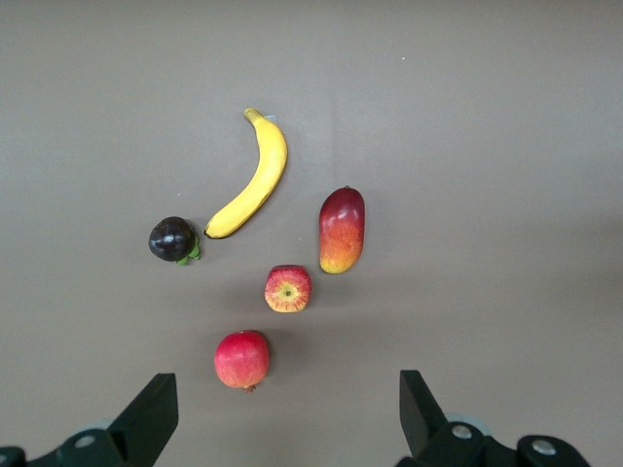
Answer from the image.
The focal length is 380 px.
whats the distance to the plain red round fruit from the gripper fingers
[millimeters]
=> 374 mm
